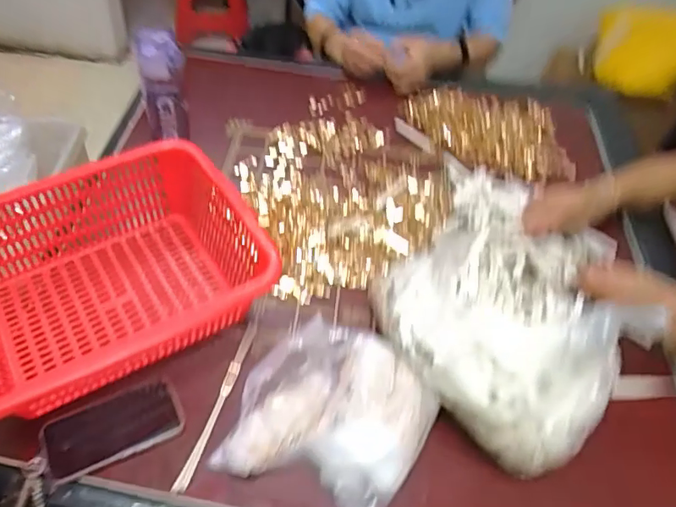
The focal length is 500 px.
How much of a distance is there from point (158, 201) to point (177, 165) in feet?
0.23

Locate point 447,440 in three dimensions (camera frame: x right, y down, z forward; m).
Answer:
(0.129, 0.228, 0.633)

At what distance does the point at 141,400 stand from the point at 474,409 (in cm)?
42.1

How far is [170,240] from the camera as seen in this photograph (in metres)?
0.75

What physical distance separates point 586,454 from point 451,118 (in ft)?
2.08

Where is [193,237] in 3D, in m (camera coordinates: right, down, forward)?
(-0.225, -0.025, 0.749)

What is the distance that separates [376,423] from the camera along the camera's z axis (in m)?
0.54

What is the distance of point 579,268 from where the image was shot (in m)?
0.76

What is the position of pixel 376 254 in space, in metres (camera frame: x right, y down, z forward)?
(0.055, 0.002, 0.781)

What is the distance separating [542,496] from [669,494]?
14.0cm

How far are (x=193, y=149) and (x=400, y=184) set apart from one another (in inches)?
13.91

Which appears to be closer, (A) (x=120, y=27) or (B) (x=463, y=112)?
(B) (x=463, y=112)

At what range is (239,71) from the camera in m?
1.08

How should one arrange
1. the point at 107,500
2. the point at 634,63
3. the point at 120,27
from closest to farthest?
the point at 107,500 → the point at 634,63 → the point at 120,27

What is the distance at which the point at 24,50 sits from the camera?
2298 millimetres

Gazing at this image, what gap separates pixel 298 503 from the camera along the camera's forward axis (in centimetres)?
54.6

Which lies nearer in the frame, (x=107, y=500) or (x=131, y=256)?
(x=107, y=500)

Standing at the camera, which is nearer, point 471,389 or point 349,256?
point 471,389

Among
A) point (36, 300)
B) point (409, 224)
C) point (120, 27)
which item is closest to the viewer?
point (36, 300)

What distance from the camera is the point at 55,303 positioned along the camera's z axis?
65.0cm

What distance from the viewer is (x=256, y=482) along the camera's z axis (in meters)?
0.55

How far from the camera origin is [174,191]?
73.9 cm

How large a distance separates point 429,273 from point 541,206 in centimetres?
22.0
